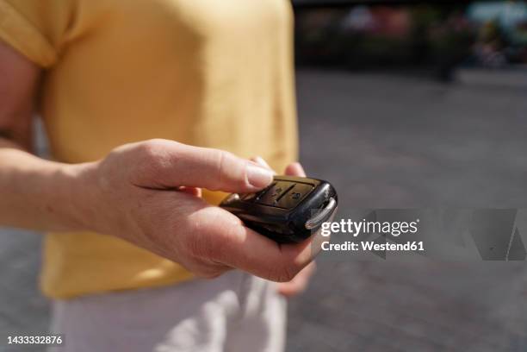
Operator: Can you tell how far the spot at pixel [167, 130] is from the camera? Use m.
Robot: 0.465 metres.
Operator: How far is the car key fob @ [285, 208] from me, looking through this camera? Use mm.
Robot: 398 millimetres.
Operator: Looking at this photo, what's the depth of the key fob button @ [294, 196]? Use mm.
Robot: 407 millimetres.
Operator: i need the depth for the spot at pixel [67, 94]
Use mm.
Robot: 461 millimetres.
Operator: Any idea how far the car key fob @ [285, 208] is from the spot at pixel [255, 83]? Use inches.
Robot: 5.2 inches.
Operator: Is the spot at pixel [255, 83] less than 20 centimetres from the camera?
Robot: No.
